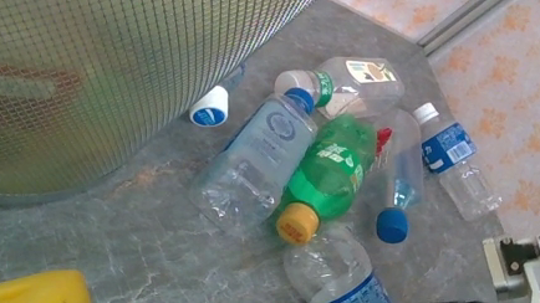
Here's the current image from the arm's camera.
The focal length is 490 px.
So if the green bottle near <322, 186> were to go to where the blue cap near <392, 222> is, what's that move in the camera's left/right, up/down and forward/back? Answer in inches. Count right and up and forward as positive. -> [2.6, -1.7, 2.3]
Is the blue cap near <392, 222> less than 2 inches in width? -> Yep.
